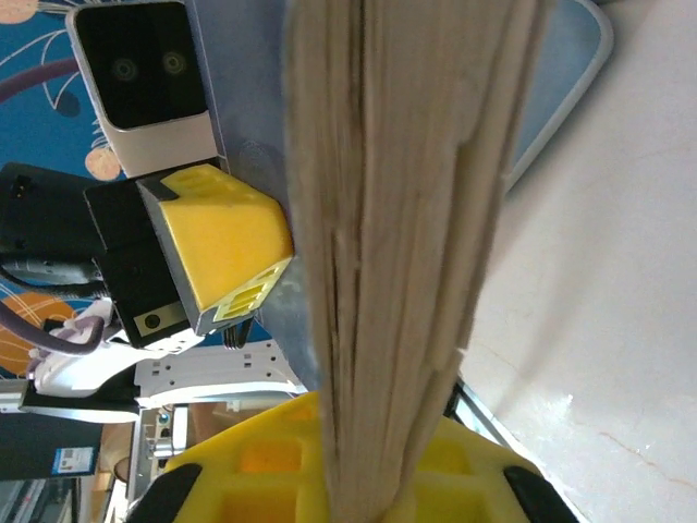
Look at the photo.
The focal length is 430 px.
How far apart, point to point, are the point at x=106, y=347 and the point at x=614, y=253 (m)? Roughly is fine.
roughly 0.40 metres
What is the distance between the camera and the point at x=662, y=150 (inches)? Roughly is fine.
I'd estimate 11 inches.
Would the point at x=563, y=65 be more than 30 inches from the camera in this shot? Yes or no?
no
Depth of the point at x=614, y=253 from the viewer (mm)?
About 297 millimetres from the camera.
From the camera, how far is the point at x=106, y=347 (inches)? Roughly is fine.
14 inches from the camera.
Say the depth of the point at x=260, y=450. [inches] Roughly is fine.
3 inches from the camera.
